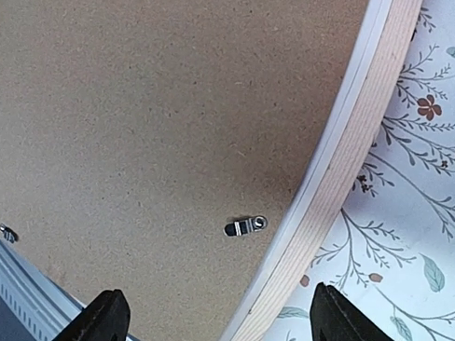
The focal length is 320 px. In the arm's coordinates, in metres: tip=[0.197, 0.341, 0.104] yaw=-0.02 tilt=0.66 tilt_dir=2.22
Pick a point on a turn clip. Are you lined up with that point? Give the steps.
Turn clip: pixel (245, 225)
Where the gripper would land if it went straight down: (279, 247)
Gap right in the picture ≈ -0.018 m
Gap up in the picture ≈ 0.013 m
Picture right, in the arm's axes = (cos(yaw), sin(yaw)) = (cos(-0.02), sin(-0.02)) = (1.000, -0.020)
Picture up, in the arm's axes = (-sin(yaw), cos(yaw)) = (0.020, 1.000)
Move = gap right × picture right + gap up × picture up = -0.018 × (1.000, -0.020) + 0.013 × (0.020, 1.000) = (-0.018, 0.013) m
Goal = tip + move = (0.197, 0.341) + (-0.018, 0.013) = (0.179, 0.354) m
Distance to move = √((-0.018)² + 0.013²) = 0.022 m
Lined up (within 0.02 m)? 0.022 ≥ 0.02, so no
